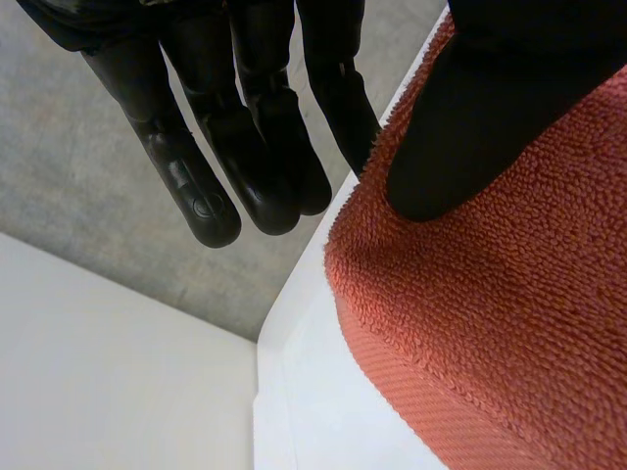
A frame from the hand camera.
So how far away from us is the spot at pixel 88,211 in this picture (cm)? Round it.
56 cm.
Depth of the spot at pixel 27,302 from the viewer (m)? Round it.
0.46 m.
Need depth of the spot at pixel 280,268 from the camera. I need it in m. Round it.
0.62 m.
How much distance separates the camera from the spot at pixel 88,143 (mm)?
533 mm.
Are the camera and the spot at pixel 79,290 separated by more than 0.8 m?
No.
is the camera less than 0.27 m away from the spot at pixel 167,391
No.
